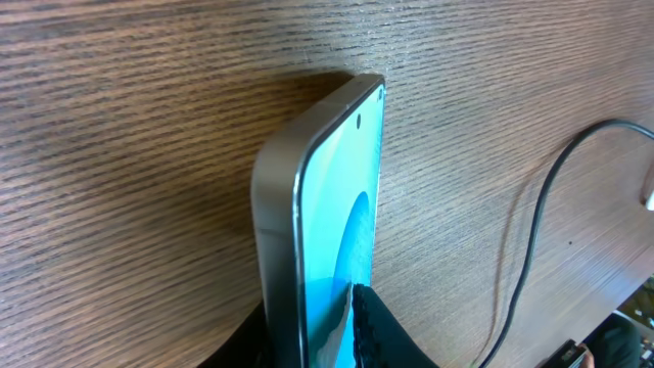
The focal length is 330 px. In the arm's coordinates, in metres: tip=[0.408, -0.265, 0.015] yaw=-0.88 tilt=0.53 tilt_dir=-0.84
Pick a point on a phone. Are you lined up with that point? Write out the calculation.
Phone: at (317, 165)
Spot straight below the gripper: (283, 250)
Offset right in the image ≈ -0.014 m (measured in the arm's xy plane; from this camera angle, the point appears right of the landing spot)
Offset up in the image ≈ 0.053 m
Image right, in the arm's axes = (cos(yaw), sin(yaw)) = (cos(-0.88), sin(-0.88)) = (0.637, -0.771)
Image up, in the arm's axes = (-sin(yaw), cos(yaw)) = (0.771, 0.637)
Move = offset right * image right + offset up * image up = -0.014 * (0.637, -0.771) + 0.053 * (0.771, 0.637) = (0.032, 0.045) m
New position = tip + move = (0.408, -0.265) + (0.032, 0.045) = (0.440, -0.220) m
Length of the move = sqrt(0.032^2 + 0.045^2) = 0.055 m
Lined up (within 0.02 m)? 0.055 >= 0.02, so no
